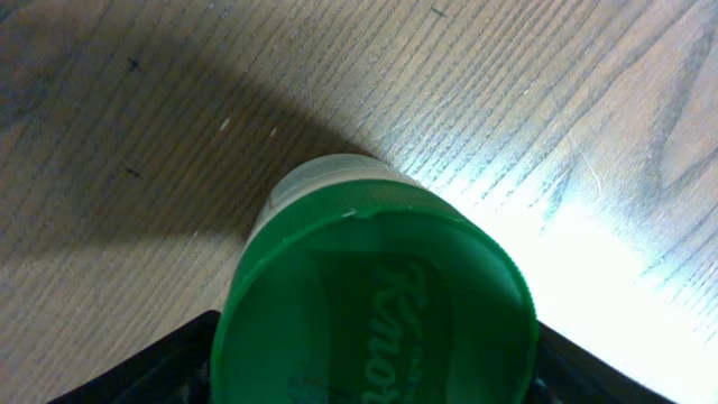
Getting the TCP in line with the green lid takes 0.2 inches to the right and 0.5 inches up.
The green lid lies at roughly 3.2 inches from the camera.
